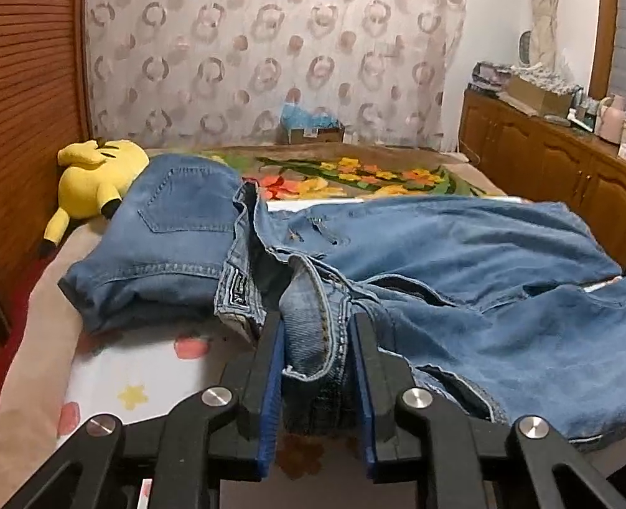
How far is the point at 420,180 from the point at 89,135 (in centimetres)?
117.5

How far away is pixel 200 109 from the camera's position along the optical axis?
1.918 metres

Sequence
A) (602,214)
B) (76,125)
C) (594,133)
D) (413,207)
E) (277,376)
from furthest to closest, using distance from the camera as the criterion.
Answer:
(594,133) → (602,214) → (76,125) → (413,207) → (277,376)

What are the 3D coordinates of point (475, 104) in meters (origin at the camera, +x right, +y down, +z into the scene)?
(0.966, -0.884, 2.027)

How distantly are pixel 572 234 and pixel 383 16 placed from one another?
1.848 metres

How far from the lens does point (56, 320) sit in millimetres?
589

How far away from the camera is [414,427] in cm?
7.1

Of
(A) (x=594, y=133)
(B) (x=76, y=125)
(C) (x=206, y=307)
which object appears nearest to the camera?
(C) (x=206, y=307)

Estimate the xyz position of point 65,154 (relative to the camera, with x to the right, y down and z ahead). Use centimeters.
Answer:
(-67.4, -26.1, 86.7)

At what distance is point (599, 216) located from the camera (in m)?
1.238

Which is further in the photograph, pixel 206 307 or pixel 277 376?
pixel 206 307

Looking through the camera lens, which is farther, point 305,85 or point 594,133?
point 305,85

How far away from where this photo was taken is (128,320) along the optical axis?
30.0 centimetres

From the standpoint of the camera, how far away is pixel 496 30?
1899 millimetres

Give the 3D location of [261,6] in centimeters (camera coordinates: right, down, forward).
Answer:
(-27.1, -127.5, 168.6)

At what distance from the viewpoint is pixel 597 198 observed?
1243mm

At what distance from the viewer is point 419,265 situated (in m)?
0.396

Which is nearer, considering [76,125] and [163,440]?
[163,440]

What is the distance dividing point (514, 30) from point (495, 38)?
169 millimetres

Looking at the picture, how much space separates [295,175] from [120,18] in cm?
139.4

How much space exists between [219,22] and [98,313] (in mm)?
1906

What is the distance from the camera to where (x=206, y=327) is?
0.327 m

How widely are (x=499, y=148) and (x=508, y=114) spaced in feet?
0.641
